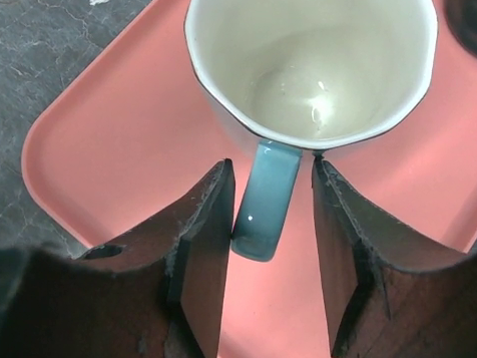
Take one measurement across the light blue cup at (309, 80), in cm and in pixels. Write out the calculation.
Real size ≈ 7.3 cm
Edge pixels: (212, 103), (433, 53)
Size in the image = √((433 - 212)² + (103 - 53)²) = 227 px
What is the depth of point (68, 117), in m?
0.239
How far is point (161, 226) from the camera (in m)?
0.089
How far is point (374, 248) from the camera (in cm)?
7.4
